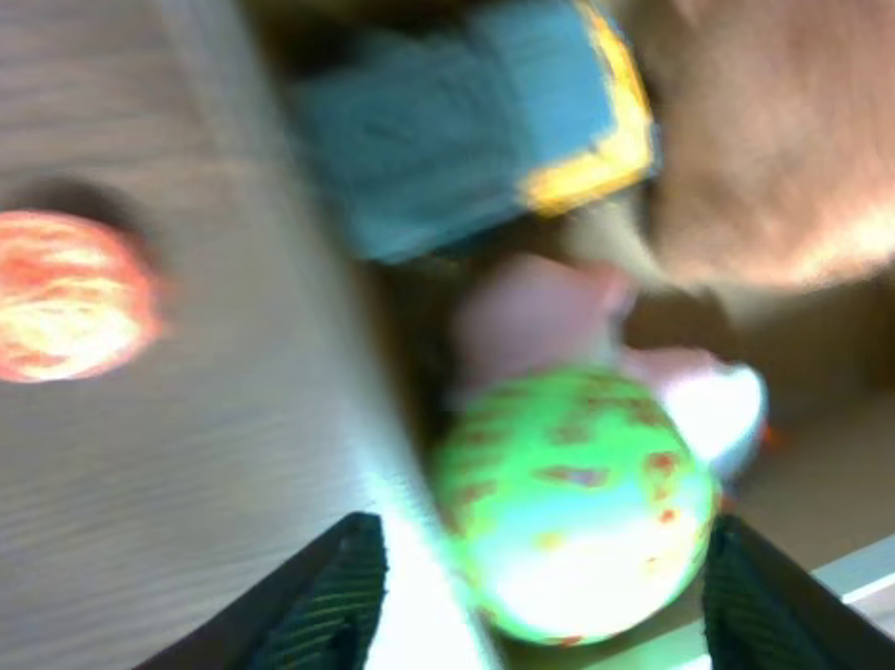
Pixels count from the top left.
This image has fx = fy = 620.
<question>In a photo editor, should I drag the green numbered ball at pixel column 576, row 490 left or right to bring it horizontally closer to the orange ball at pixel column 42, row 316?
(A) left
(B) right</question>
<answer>(A) left</answer>
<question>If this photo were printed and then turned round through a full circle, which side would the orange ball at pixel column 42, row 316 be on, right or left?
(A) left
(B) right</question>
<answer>(A) left</answer>
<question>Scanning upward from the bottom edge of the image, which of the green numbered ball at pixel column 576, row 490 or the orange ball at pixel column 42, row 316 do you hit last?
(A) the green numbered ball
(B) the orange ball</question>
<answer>(B) the orange ball</answer>
